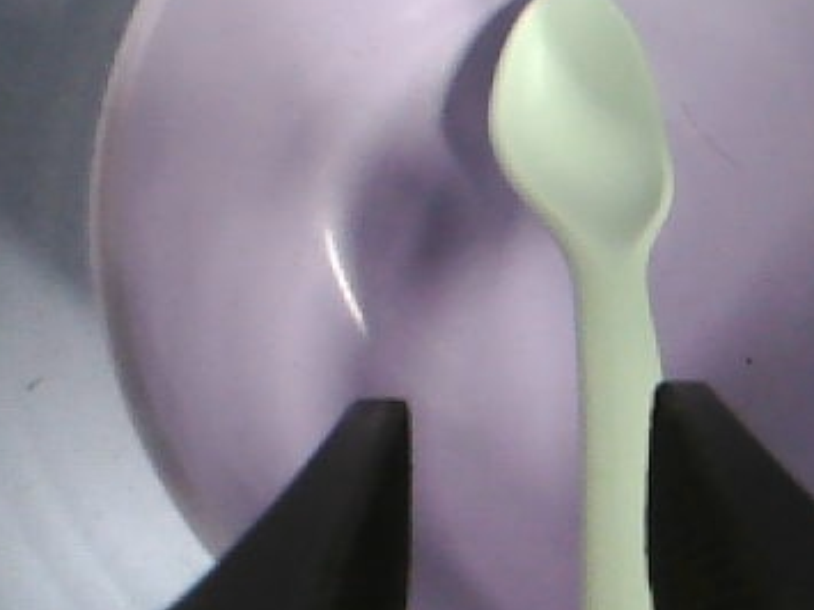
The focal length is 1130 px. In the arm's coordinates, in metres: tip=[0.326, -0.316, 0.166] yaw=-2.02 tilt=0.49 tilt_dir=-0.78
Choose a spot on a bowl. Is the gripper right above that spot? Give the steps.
Bowl: at (312, 241)
Going straight down, the gripper lands at: (439, 395)
Error right in the image ≈ -0.022 m
Error up in the image ≈ 0.026 m
Image right, in the arm's axes = (cos(yaw), sin(yaw)) = (cos(-2.02), sin(-2.02)) = (-0.434, -0.901)
Image up, in the arm's axes = (-sin(yaw), cos(yaw)) = (0.901, -0.434)
Move = error right × image right + error up × image up = -0.022 × (-0.434, -0.901) + 0.026 × (0.901, -0.434) = (0.033, 0.009) m
Goal = tip + move = (0.326, -0.316) + (0.033, 0.009) = (0.359, -0.307) m
Distance to move = √(0.033² + 0.009²) = 0.034 m
Lined up (within 0.02 m)? 0.034 ≥ 0.02, so no
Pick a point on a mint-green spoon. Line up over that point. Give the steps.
Mint-green spoon: at (578, 138)
Going straight down, the gripper lands at: (439, 395)
Error right in the image ≈ 0.022 m
Error up in the image ≈ 0.044 m
Image right, in the arm's axes = (cos(yaw), sin(yaw)) = (cos(-2.02), sin(-2.02)) = (-0.434, -0.901)
Image up, in the arm's axes = (-sin(yaw), cos(yaw)) = (0.901, -0.434)
Move = error right × image right + error up × image up = 0.022 × (-0.434, -0.901) + 0.044 × (0.901, -0.434) = (0.030, -0.039) m
Goal = tip + move = (0.326, -0.316) + (0.030, -0.039) = (0.356, -0.355) m
Distance to move = √(0.030² + (-0.039)²) = 0.049 m
Lined up before the move (within 0.02 m)? 0.049 ≥ 0.02, so no
